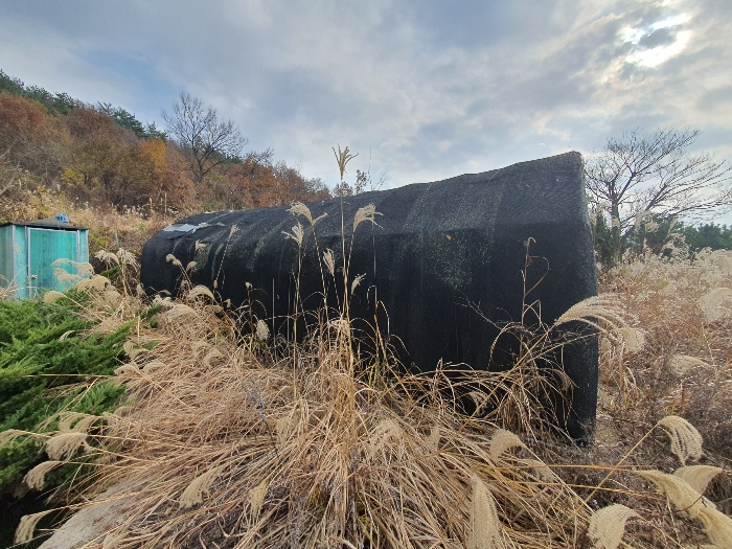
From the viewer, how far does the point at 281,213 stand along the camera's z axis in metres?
3.46

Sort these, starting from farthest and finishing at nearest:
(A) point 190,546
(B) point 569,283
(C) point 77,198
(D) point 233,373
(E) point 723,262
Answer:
(C) point 77,198
(E) point 723,262
(D) point 233,373
(B) point 569,283
(A) point 190,546

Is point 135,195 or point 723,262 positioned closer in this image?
point 723,262

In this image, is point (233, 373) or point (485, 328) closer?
point (485, 328)

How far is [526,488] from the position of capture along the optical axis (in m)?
1.18

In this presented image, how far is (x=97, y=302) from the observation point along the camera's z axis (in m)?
3.22

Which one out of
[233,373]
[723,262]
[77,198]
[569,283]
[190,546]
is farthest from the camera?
[77,198]

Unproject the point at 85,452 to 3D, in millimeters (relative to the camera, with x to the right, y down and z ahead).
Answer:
(-1346, 852, 1508)

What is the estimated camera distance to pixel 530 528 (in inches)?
45.3

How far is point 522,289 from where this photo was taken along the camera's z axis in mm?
1575

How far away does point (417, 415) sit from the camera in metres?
1.65

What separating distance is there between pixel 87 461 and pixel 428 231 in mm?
2143

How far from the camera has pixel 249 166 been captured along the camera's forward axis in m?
17.8

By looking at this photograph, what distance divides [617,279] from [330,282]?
3676mm

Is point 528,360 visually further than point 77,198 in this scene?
No

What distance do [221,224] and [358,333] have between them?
8.74 feet

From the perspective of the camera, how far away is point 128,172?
1159 centimetres

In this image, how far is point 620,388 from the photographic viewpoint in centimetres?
170

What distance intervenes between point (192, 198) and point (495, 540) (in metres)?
14.3

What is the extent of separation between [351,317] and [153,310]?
1792 mm

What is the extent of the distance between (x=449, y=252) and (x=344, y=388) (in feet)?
3.10

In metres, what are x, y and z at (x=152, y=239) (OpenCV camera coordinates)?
(-2.87, -0.46, 4.22)

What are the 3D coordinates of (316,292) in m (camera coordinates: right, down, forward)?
(-0.37, 0.13, 2.36)
